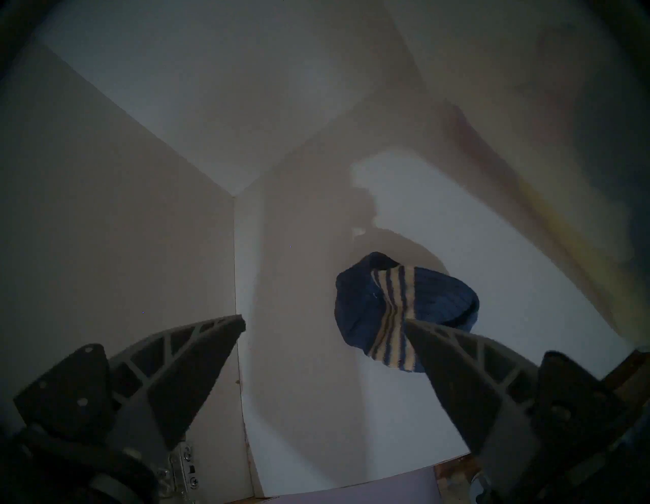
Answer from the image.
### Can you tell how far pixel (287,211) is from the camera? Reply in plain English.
Somewhere near 42.0 centimetres.

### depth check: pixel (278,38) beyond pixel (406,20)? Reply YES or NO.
YES

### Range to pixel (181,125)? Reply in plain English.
Estimated at 39.7 centimetres.

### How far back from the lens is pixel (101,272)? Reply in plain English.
I'd say 23.0 centimetres.

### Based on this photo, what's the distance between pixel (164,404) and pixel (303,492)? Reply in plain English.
Somewhere around 25.7 centimetres.

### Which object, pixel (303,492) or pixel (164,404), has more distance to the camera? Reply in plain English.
Farther: pixel (303,492)

